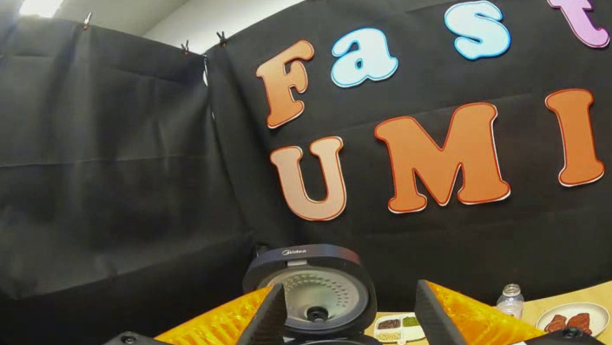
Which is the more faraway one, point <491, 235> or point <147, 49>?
It would be point <147, 49>.
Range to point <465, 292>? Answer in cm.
Looks like 70.5 centimetres.
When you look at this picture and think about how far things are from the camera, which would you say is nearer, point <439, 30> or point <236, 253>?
The closer one is point <439, 30>.
